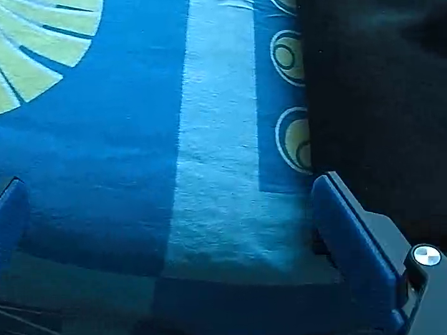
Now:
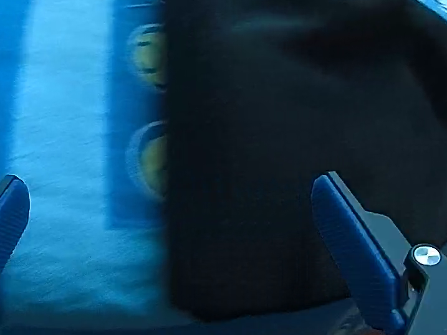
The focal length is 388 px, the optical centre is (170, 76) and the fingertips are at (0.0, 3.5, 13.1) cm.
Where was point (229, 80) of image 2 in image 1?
[355, 67]
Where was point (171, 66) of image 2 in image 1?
[307, 61]
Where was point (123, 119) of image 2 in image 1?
[270, 104]
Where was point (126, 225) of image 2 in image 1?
[273, 189]
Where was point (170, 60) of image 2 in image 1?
[304, 59]
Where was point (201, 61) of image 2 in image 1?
[331, 54]
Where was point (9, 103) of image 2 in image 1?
[178, 89]
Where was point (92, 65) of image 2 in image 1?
[242, 61]
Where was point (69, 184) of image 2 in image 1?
[228, 153]
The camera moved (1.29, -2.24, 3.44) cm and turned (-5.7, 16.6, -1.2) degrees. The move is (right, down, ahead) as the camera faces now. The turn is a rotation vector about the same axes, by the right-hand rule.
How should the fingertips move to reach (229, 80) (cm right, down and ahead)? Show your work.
In image 1: (355, 67)
Lens distortion: noticeable, but triangulation still works here
Corrected for the turn = (355, 67) rotated by (5.7, -16.6, 1.2) degrees = (232, 33)
Disparity in y = 33 - 80 = -47 px
Pixels from centre = 33 - 76 = -43 px
Depth = (focal length * move down - pixels from centre * move ahead) / disparity = (388 * (-2.24) - (-43) * 3.44) / (-47) = (-869.12 - (-147.92)) / (-47) = -721.2 / (-47) = 15.3 cm
Right of the camera = (x - centre x) * depth / focal length = (229 - 170) * 15.3 / 388 = 2.3 cm
Down from the camera = (y - centre y) * depth / focal length = (80 - 76) * 15.3 / 388 = 0.2 cm
From the fingertips = (right, down, depth) - fingertips = (2.3, 0.2, 15.3) - (0.0, 3.5, 13.1) = (2.3, -3.3, 2.2) cm
Is that point where the fingertips would close? no
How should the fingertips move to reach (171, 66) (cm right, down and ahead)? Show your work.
In image 1: (307, 61)
Lens distortion: small
Corrected for the turn = (307, 61) rotated by (5.7, -16.6, 1.2) degrees = (190, 25)
Disparity in y = 25 - 66 = -41 px
Pixels from centre = 25 - 76 = -51 px
Depth = (focal length * move down - pixels from centre * move ahead) / disparity = (388 * (-2.24) - (-51) * 3.44) / (-41) = (-869.12 - (-175.44)) / (-41) = -693.68 / (-41) = 16.9 cm
Right of the camera = (x - centre x) * depth / focal length = (171 - 170) * 16.9 / 388 = 0.0 cm
Down from the camera = (y - centre y) * depth / focal length = (66 - 76) * 16.9 / 388 = -0.4 cm
From the fingertips = (right, down, depth) - fingertips = (0.0, -0.4, 16.9) - (0.0, 3.5, 13.1) = (0.0, -3.9, 3.8) cm
Is that point where the fingertips would close? no
